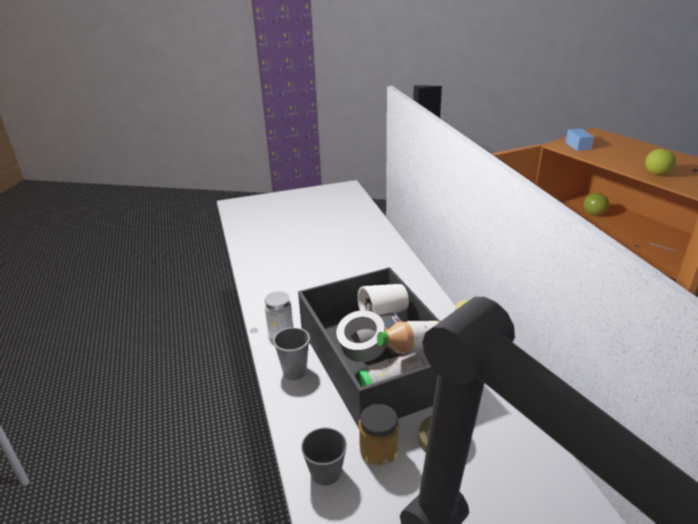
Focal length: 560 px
how far away is the spot at 697,255 from the camera in this shot
[cm] Round it. Number only.

131

how far away is the spot at 564,407 from the camera in this shot
[cm] Round it. Number only.

60

how far away is the cup at 384,299 from the camera in this shot
[cm] Round it. Number only.

132

how far away is the jar at 277,312 from the camera in this shot
[cm] Round it. Number only.

137

how far away is the bottle at 405,336 from the camera in this shot
[cm] Round it. Number only.

116

